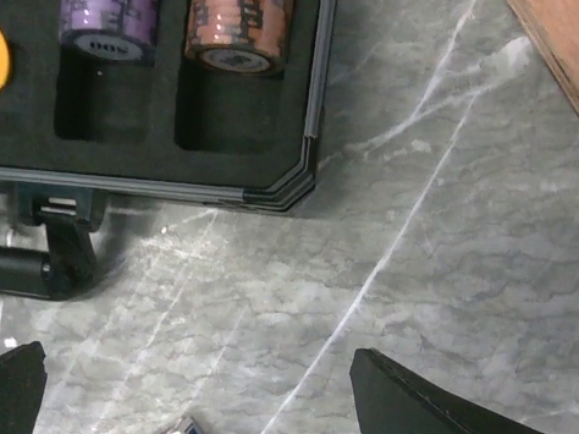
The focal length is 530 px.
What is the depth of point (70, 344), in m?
0.281
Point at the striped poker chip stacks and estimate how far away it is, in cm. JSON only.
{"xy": [108, 25], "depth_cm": 19.7}
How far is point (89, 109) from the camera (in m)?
0.237
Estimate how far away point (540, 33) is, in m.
0.224
